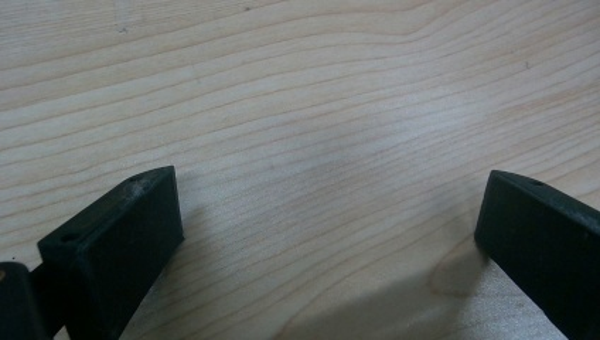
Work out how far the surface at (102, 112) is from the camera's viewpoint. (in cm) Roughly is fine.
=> 12 cm.
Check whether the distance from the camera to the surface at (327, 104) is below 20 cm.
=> Yep.
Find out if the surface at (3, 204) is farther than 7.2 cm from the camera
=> Yep.
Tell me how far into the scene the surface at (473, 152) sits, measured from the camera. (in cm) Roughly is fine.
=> 11 cm.
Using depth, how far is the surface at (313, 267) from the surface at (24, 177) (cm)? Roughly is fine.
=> 10 cm.
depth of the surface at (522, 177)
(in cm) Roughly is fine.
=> 8 cm.
